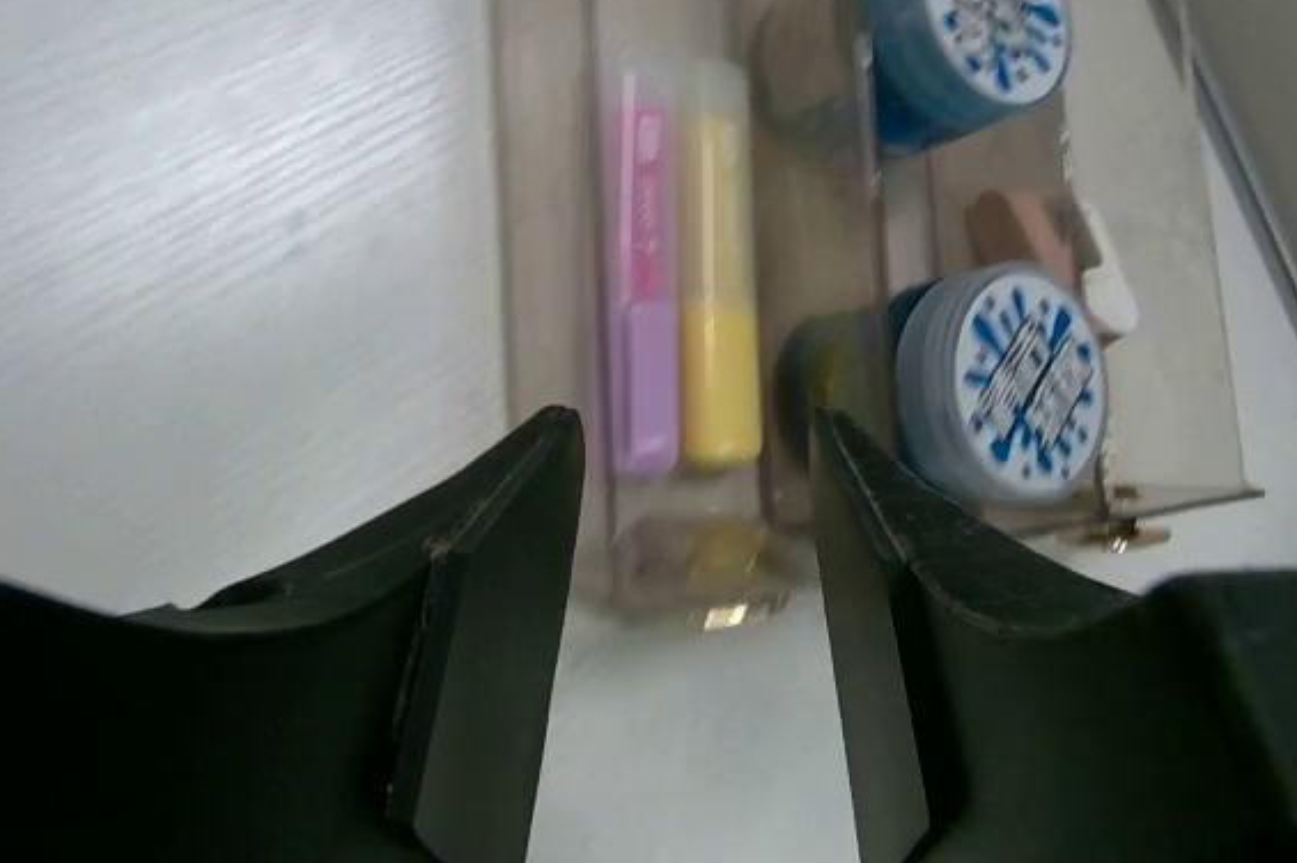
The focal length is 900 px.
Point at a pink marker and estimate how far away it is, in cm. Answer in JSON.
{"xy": [639, 90], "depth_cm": 25.2}
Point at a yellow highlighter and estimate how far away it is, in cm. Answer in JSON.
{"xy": [715, 251], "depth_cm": 25.1}
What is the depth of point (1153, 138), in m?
0.338
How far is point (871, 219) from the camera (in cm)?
23.0
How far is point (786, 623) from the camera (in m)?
0.272
